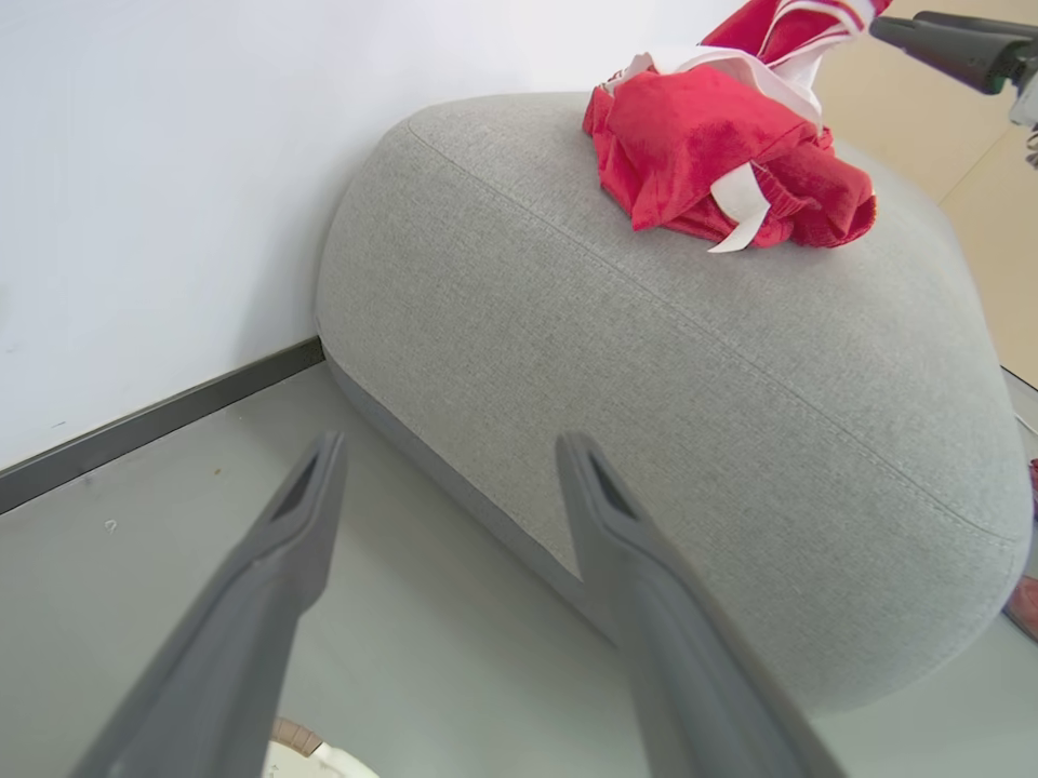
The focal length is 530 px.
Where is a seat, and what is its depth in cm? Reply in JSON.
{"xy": [689, 377], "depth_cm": 32.4}
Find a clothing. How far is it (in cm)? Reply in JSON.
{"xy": [712, 161], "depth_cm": 31.4}
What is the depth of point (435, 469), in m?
0.497
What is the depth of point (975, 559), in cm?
28.4
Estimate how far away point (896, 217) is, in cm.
56.9
